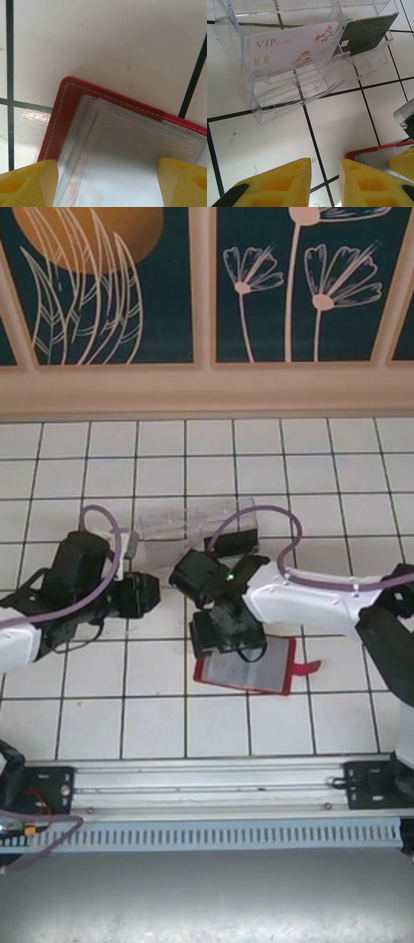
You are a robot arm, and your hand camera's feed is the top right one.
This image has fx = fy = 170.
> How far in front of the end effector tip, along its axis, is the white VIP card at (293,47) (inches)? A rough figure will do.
About 3 inches.
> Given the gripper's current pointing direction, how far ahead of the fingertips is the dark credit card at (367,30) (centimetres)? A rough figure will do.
Roughly 15 centimetres.
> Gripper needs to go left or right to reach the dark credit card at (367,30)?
That's right.
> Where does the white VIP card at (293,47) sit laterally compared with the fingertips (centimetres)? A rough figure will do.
Should be 3 centimetres left.
